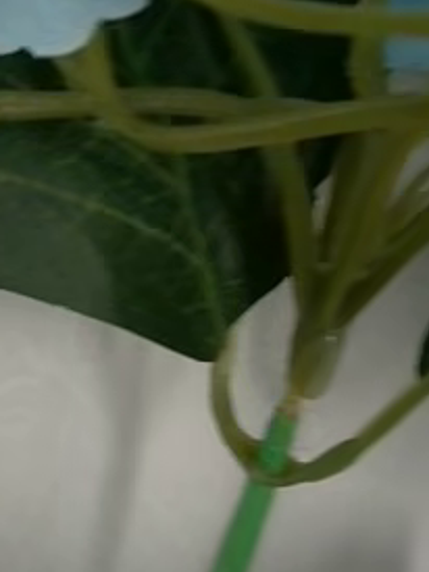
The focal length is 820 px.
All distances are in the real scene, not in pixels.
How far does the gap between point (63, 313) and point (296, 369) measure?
31 millimetres

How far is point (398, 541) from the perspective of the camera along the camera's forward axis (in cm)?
12.4

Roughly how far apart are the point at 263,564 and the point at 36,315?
50 millimetres

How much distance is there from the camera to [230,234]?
0.097m

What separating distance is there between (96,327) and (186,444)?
21mm

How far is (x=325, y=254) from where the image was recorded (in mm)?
101

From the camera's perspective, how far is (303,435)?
4.55 inches

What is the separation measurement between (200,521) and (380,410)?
29 millimetres

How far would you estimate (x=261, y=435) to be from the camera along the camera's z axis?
11.4 centimetres

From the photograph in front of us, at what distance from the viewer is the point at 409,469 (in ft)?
0.394

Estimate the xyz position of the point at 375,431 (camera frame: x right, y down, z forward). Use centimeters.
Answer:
(2.2, 2.0, 11.7)

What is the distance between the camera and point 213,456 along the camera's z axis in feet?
0.375

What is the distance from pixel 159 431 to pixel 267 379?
0.053ft

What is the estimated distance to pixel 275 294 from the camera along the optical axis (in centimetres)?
10.8

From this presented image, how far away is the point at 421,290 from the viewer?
11.2 cm

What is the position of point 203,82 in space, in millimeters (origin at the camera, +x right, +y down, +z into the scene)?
(-1, -23, 91)

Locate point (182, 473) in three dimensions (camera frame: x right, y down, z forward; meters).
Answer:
(-0.005, 0.026, 0.114)
